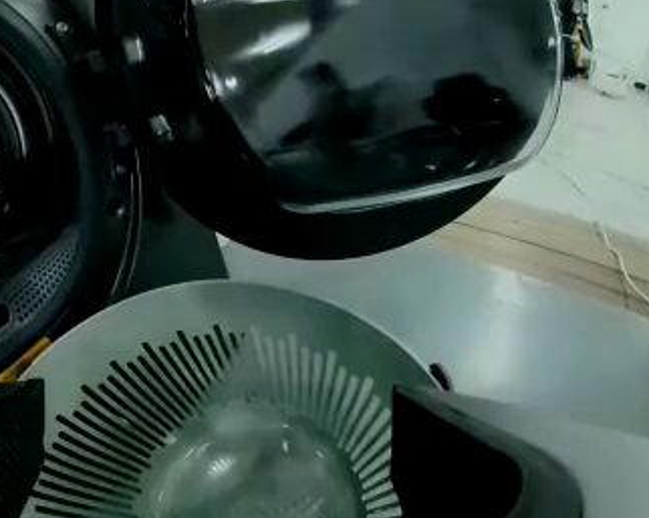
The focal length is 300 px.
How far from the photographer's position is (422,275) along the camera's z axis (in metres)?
0.671

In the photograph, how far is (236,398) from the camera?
0.397m

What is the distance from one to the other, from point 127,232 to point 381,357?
0.876 ft

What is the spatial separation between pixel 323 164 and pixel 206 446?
0.421 m

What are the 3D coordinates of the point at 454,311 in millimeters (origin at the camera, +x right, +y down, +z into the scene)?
(248, 98, 594)

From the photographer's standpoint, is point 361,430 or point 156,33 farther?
point 361,430

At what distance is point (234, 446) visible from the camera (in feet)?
1.316

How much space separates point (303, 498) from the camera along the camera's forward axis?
0.364 metres

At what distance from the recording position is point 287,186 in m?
0.230

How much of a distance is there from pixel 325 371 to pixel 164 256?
22.1 centimetres

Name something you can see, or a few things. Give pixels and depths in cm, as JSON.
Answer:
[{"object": "basket", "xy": [174, 440], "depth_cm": 37.0}]

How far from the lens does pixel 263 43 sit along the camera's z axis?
0.568 ft

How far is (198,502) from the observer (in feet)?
1.121

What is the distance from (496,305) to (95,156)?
2.263 ft

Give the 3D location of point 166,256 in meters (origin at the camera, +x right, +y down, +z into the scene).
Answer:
(-0.184, -0.001, 0.324)

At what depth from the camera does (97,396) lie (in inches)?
9.73

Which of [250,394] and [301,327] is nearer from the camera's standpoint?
[301,327]
